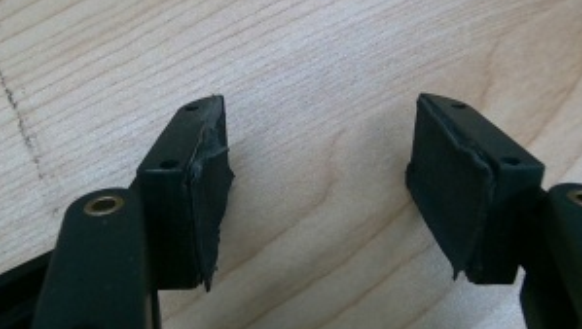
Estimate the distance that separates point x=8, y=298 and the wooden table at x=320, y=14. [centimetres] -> 10.0 cm
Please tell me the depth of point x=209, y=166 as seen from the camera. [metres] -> 0.081 m
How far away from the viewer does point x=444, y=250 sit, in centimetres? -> 8.8 cm
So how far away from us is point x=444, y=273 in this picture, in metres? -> 0.102 m
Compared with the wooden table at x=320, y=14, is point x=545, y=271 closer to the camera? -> yep
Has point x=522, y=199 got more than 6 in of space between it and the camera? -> nope
